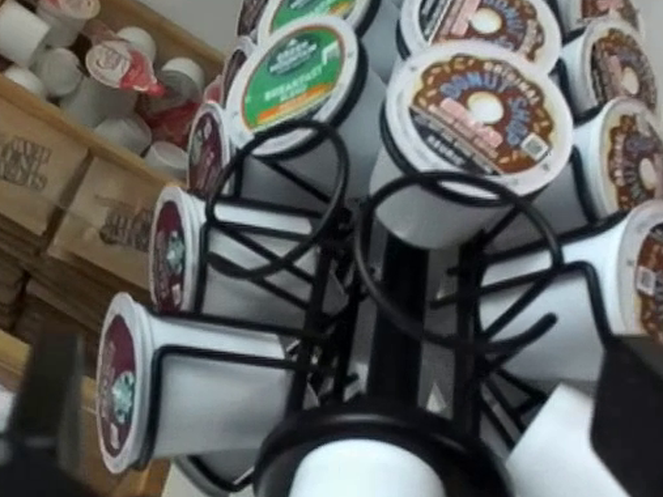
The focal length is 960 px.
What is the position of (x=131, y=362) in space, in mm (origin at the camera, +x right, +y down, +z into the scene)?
(-54, 31, 252)

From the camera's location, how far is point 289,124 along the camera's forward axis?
289mm

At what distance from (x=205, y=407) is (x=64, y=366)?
0.129 metres

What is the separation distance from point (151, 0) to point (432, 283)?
304 millimetres

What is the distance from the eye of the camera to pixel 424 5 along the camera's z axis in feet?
1.025

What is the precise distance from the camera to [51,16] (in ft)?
1.654

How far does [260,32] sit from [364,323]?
0.418 feet

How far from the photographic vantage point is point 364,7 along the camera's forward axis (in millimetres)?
331

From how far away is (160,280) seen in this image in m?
0.313

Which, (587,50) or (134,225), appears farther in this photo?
(134,225)

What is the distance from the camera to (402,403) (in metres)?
0.241

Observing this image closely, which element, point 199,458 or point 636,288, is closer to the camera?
point 636,288

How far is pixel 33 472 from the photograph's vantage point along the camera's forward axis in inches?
4.19

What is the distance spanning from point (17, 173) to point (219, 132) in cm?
12.4

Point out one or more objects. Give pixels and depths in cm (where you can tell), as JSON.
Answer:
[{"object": "wooden organizer", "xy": [18, 182], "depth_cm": 41.0}, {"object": "black wire rack", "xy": [399, 352]}]

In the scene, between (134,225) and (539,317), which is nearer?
(539,317)

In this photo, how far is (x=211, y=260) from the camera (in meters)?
0.289

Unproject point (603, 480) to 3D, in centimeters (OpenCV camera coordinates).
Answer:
(6.7, 5.9, 25.9)
